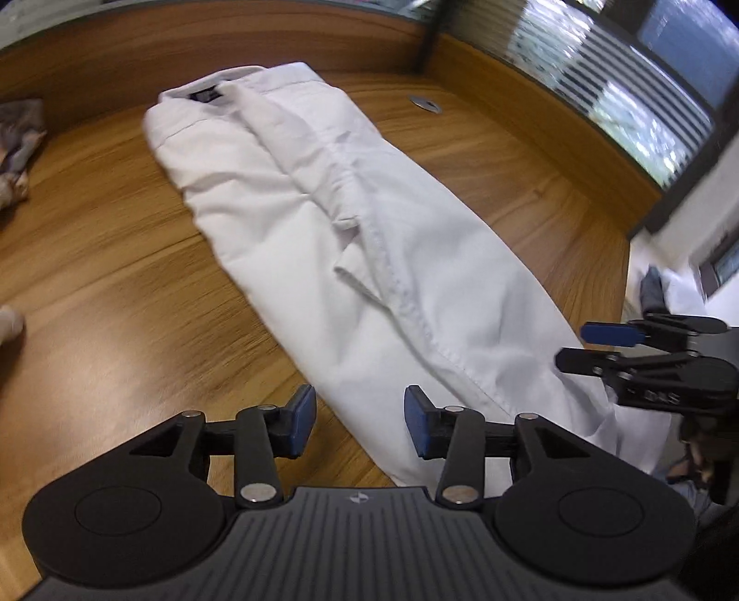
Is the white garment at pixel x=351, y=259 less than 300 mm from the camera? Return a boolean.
true

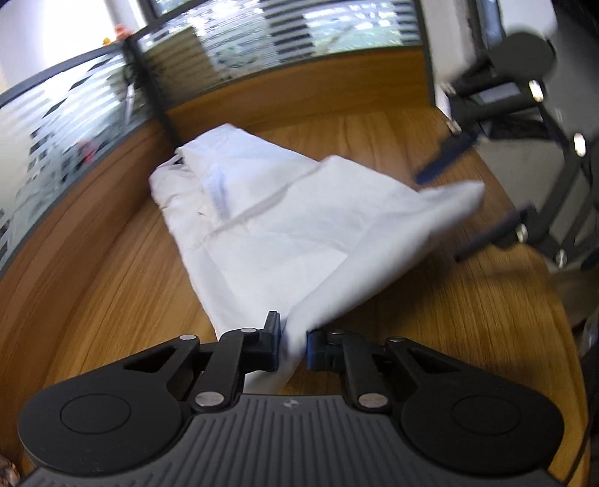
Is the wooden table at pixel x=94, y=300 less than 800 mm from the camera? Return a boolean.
true

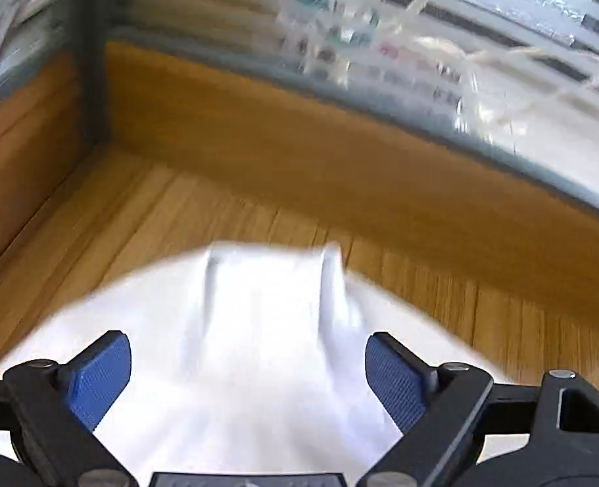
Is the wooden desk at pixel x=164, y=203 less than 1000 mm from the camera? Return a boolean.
true

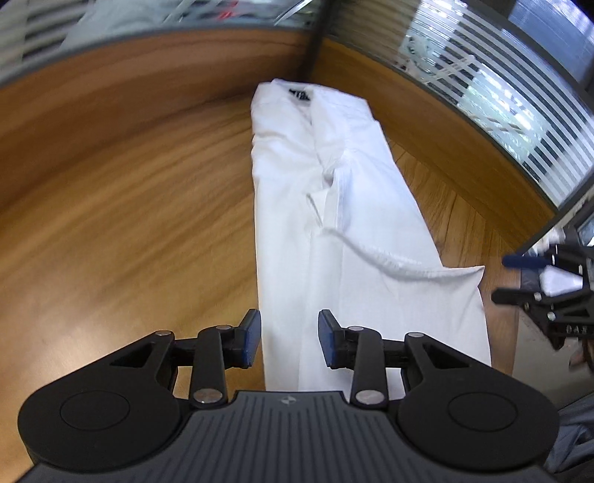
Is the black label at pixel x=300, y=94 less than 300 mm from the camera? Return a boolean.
false

